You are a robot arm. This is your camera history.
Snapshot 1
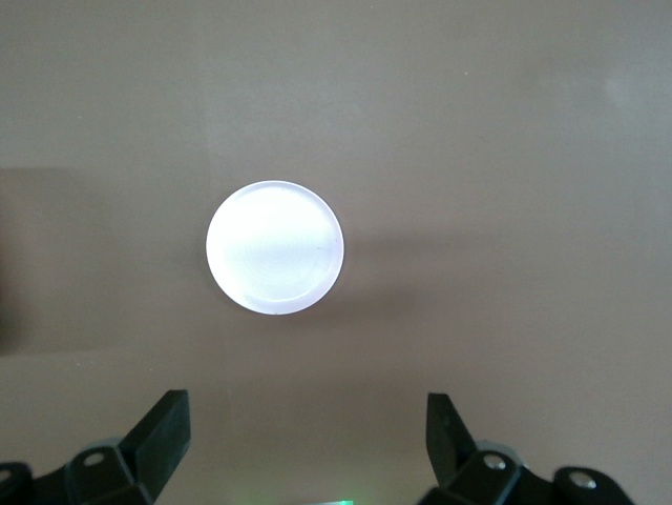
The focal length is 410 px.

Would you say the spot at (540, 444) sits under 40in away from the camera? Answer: yes
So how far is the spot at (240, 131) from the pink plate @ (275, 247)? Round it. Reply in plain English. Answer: From the spot at (240, 131) to the pink plate @ (275, 247) it is 6in.
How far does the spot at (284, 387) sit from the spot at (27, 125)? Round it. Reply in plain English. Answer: Measured in 3D, the distance from the spot at (27, 125) to the spot at (284, 387) is 19in.
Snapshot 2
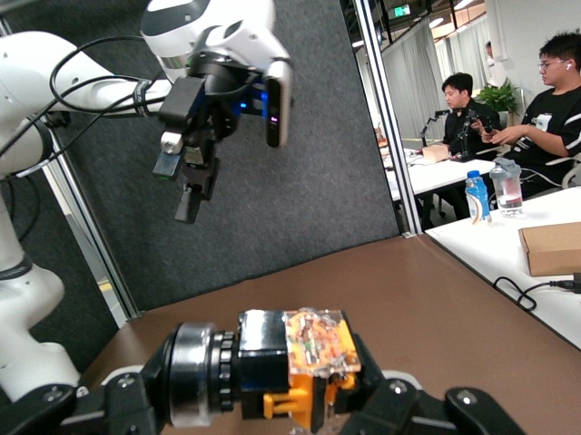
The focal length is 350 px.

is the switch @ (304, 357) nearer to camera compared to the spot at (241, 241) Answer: yes
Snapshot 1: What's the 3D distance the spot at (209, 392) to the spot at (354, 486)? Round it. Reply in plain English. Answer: The direct distance between the spot at (209, 392) and the spot at (354, 486) works out to 11in.
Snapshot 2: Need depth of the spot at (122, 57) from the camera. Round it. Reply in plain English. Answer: The spot at (122, 57) sits 49in from the camera.
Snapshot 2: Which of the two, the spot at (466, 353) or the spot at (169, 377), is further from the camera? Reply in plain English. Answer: Of the pair the spot at (466, 353) and the spot at (169, 377), the one farther out is the spot at (466, 353).
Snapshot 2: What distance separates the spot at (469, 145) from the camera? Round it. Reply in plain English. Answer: The estimated depth of the spot at (469, 145) from the camera is 95in.
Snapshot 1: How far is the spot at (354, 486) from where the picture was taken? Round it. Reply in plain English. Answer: The spot at (354, 486) appears at a camera distance of 26in.
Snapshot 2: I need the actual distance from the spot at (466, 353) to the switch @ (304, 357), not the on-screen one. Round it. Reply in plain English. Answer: Measured point to point, the spot at (466, 353) and the switch @ (304, 357) are 27in apart.
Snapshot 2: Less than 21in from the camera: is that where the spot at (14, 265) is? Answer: no
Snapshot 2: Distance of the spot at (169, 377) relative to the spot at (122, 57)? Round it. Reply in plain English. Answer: The straight-line distance between the spot at (122, 57) and the spot at (169, 377) is 56in.
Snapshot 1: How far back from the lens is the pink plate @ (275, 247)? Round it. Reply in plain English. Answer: From the lens, the pink plate @ (275, 247) is about 22in away.
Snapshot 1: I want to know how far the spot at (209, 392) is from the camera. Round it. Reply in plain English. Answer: The range from the camera to the spot at (209, 392) is 24in.
